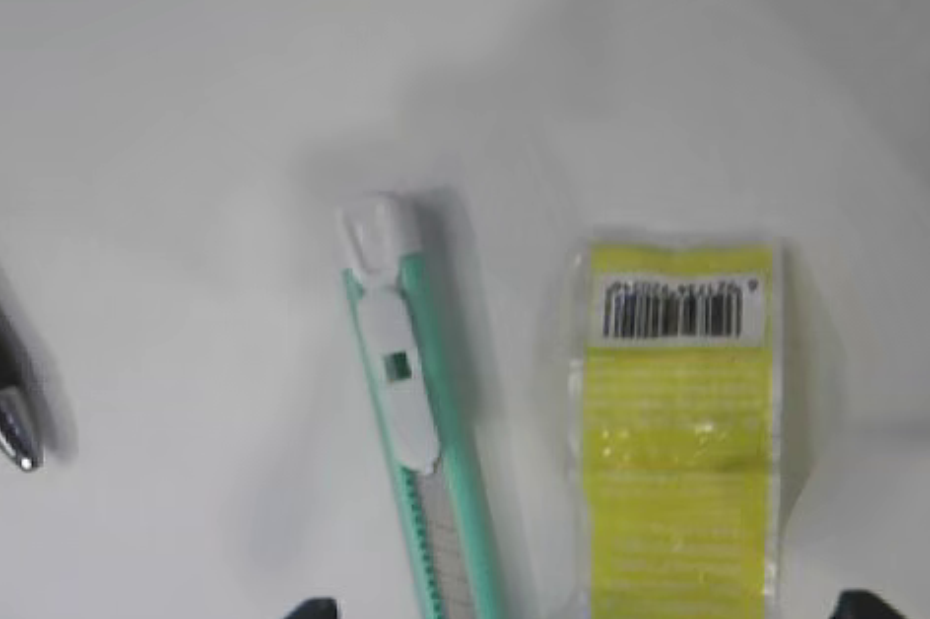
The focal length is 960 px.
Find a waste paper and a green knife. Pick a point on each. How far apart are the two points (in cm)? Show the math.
Waste paper: at (676, 578), depth ≈ 18.2 cm
Green knife: at (436, 527), depth ≈ 18.5 cm
Difference across the image ≈ 4.7 cm
Depth difference = 18.5 − 18.2 = 0.3 cm
Total distance = √(difference across the image² + depth difference²) = √(4.7² + 0.3²) = 4.7 cm
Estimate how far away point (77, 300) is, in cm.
19.7
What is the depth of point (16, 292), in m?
0.198
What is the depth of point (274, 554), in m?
0.197
